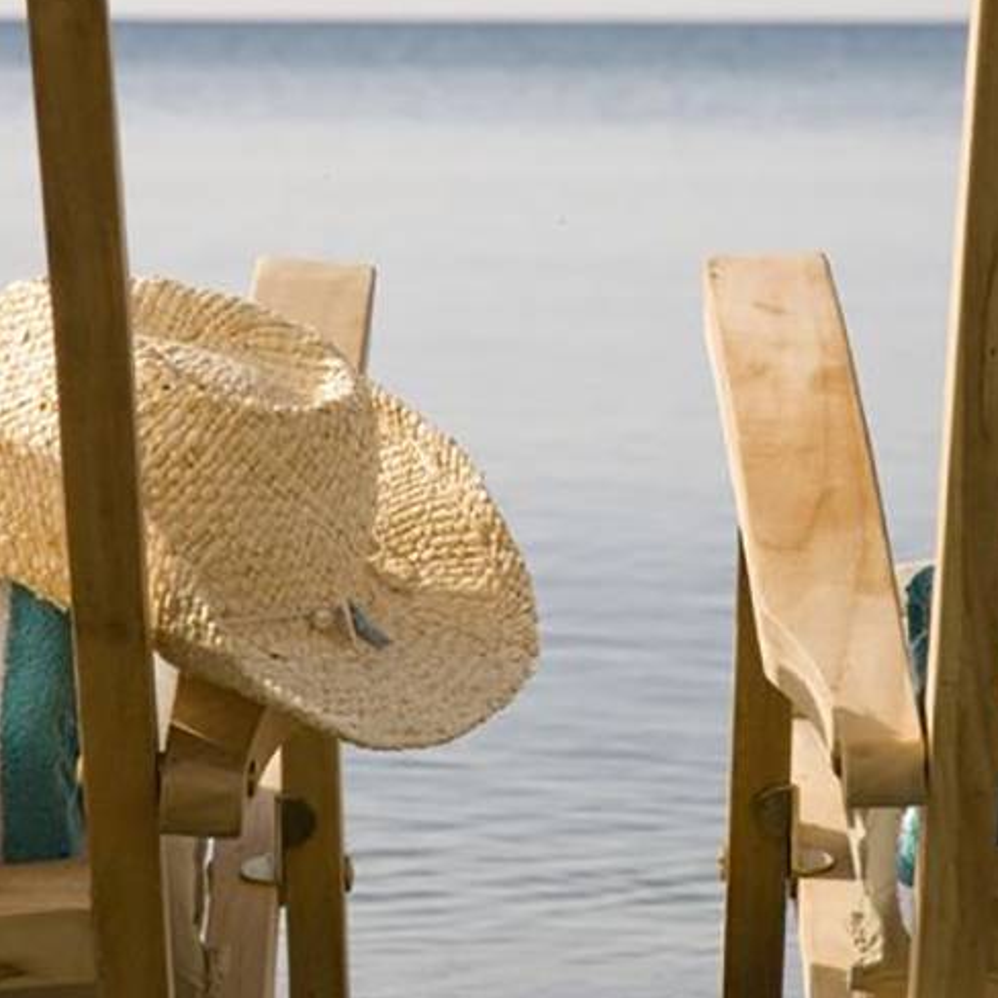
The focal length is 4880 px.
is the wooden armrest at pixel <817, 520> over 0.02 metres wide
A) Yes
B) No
A) Yes
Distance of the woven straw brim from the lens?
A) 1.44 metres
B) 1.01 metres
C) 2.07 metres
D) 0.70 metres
C) 2.07 metres
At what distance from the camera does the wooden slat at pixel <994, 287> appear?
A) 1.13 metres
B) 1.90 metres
B) 1.90 metres
